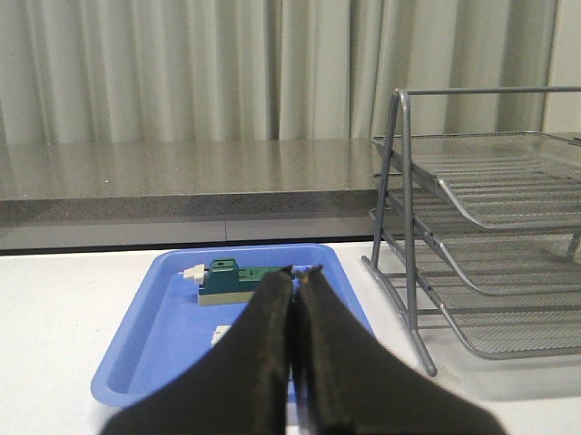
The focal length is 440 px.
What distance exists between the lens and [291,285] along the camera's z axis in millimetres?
113

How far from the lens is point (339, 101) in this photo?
125.5cm

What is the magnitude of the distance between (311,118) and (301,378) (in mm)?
1206

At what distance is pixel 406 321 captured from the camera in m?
0.49

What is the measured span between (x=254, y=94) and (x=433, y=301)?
0.93 meters

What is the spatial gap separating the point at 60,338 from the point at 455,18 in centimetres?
114.9

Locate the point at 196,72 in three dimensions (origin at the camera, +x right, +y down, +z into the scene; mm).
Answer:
(-263, -345, 1238)

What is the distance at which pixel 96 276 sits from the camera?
65.4cm

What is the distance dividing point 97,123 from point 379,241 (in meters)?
0.98

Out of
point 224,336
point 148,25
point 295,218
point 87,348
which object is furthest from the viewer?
point 148,25

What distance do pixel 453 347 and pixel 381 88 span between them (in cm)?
90.6

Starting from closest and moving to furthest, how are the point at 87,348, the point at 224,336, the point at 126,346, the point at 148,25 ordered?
1. the point at 224,336
2. the point at 126,346
3. the point at 87,348
4. the point at 148,25

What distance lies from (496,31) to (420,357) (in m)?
1.05

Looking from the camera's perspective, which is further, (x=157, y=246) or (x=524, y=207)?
(x=157, y=246)

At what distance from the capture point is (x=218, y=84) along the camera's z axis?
1.22m

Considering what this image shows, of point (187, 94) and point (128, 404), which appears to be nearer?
point (128, 404)

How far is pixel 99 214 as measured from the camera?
0.72m

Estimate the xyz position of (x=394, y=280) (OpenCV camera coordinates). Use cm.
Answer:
(13.9, 11.2, 60.0)

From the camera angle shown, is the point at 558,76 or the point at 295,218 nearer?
the point at 295,218

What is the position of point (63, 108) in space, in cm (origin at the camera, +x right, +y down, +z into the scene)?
(-62.2, -24.3, 122.3)

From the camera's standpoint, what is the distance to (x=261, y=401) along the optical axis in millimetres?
63

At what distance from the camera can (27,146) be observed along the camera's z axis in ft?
4.04

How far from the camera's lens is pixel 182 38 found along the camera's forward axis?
121.0 centimetres
